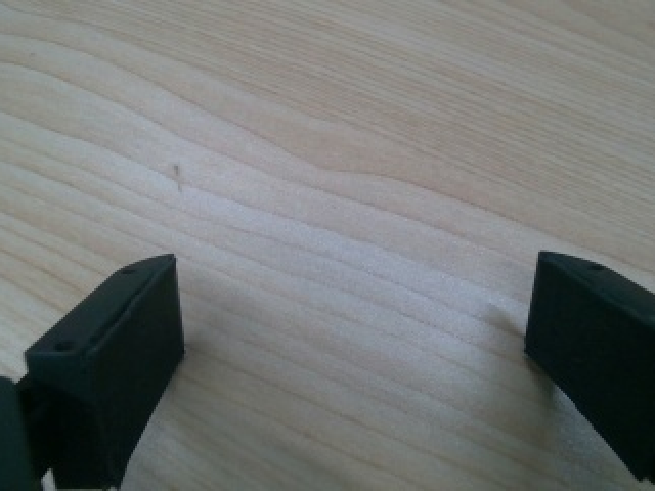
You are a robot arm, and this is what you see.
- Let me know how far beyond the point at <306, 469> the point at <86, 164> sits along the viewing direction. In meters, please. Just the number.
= 0.034
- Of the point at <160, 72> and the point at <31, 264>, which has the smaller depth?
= point at <31, 264>
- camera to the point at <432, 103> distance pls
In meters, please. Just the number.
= 0.141
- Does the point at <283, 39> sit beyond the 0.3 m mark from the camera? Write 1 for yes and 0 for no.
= 0
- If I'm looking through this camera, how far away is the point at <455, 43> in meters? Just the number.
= 0.154
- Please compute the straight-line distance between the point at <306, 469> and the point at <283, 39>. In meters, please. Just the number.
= 0.133
